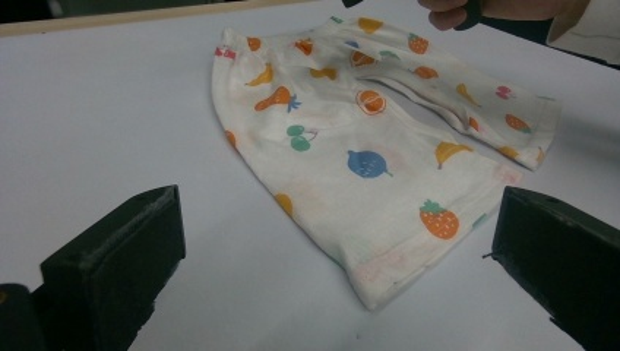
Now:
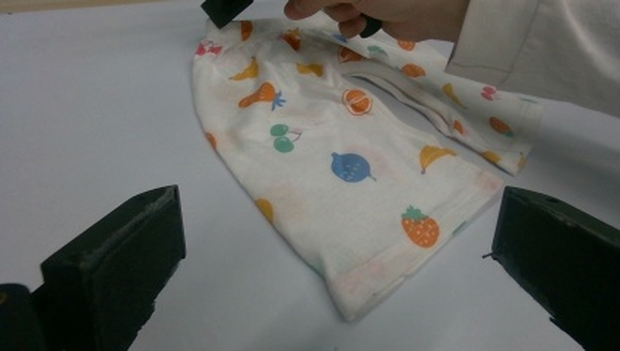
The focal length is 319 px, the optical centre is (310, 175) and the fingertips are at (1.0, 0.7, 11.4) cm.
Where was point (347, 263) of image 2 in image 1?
[367, 253]
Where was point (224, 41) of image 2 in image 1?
[239, 49]
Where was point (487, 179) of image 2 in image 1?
[506, 173]
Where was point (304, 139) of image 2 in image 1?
[321, 138]
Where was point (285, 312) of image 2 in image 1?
[306, 300]
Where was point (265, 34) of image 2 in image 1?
[278, 43]
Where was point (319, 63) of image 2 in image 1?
[332, 67]
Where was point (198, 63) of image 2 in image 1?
[216, 68]
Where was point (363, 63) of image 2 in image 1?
[376, 66]
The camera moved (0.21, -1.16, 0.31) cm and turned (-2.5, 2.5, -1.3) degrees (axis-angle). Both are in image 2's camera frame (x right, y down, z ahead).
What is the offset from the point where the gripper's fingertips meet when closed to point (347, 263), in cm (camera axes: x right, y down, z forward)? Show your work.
In image 1: (367, 253)
Lens distortion: small
With the camera's turn undone = (367, 253) rotated by (2.5, -2.5, 1.3) degrees = (351, 239)
Disparity in y = 239 - 263 = -24 px
Pixels from centre = 239 - 175 = 64 px
Depth = (focal length * move down - pixels from centre * move ahead) / disparity = (319 * (-1.16) - 64 * 0.31) / (-24) = (-370.04 - 19.84) / (-24) = -389.88 / (-24) = 16.2 cm
Right of the camera = (x - centre x) * depth / focal length = (347 - 310) * 16.2 / 319 = 1.9 cm
Down from the camera = (y - centre y) * depth / focal length = (263 - 175) * 16.2 / 319 = 4.5 cm
Offset = (right, down, depth) - fingertips = (1.9, 4.5, 16.2) - (1.0, 0.7, 11.4) = (0.9, 3.8, 4.8) cm
Would closing now pinch that exact spot? no
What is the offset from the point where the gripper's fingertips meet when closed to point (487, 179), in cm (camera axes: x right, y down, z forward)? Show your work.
In image 1: (506, 173)
Lens distortion: small
With the camera's turn undone = (506, 173) rotated by (2.5, -2.5, 1.3) degrees = (488, 163)
Disparity in y = 163 - 179 = -16 px
Pixels from centre = 163 - 175 = -12 px
Depth = (focal length * move down - pixels from centre * move ahead) / disparity = (319 * (-1.16) - (-12) * 0.31) / (-16) = (-370.04 - (-3.72)) / (-16) = -366.32 / (-16) = 22.9 cm
Right of the camera ~ 12.9 cm
Down from the camera ~ 0.2 cm
Offset = (right, down, depth) - fingertips = (12.9, 0.2, 22.9) - (1.0, 0.7, 11.4) = (11.9, -0.5, 11.5) cm
Would closing now pinch that exact spot? no
